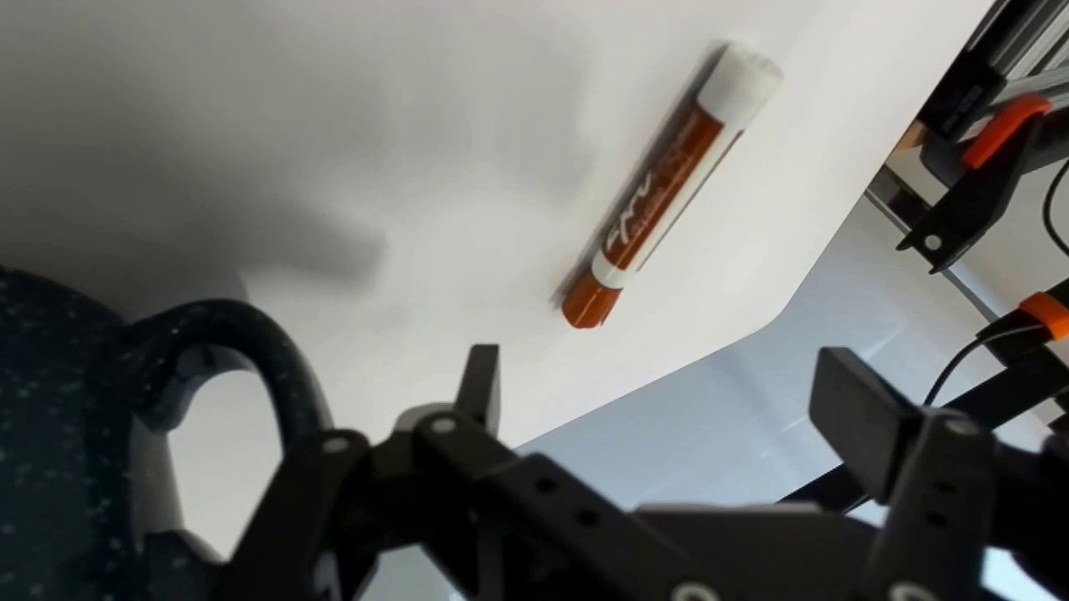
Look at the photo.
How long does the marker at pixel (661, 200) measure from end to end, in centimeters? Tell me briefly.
Taking its longest dimension, the marker at pixel (661, 200) measures about 11.7cm.
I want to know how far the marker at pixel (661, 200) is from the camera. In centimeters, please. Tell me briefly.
Relative to the camera, the marker at pixel (661, 200) sits at a depth of 20.3cm.
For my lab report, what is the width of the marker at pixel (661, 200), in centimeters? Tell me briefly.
The marker at pixel (661, 200) is roughly 1.7cm across.
